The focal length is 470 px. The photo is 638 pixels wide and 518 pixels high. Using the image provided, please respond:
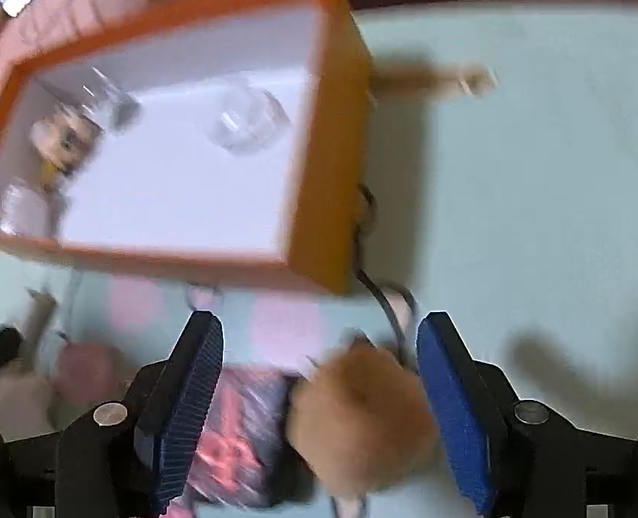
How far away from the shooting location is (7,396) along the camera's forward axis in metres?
0.212

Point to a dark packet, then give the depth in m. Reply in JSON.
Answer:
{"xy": [243, 440], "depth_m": 0.167}

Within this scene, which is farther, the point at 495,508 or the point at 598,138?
the point at 598,138

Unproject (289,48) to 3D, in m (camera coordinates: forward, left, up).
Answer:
(0.228, 0.016, 0.110)

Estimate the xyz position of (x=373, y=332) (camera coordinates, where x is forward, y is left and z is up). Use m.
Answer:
(0.193, -0.022, -0.031)

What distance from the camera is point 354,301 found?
199 millimetres

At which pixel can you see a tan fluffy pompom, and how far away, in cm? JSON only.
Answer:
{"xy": [364, 425], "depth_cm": 15.2}

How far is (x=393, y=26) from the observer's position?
0.232 metres

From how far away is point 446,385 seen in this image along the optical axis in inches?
3.78

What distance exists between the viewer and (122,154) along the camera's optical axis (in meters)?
0.273

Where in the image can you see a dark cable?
(379, 296)

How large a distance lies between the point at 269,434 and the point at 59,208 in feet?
0.716

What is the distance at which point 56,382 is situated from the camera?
0.241 metres

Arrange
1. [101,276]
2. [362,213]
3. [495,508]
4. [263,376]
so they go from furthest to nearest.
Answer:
[101,276] > [362,213] > [263,376] > [495,508]

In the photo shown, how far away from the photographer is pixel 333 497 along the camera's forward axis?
17.7 centimetres

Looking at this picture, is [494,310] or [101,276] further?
[101,276]

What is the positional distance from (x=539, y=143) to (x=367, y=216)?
0.280 ft

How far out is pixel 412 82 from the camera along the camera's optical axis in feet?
0.718

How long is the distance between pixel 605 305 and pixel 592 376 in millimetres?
29

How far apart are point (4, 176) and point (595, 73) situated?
0.365m
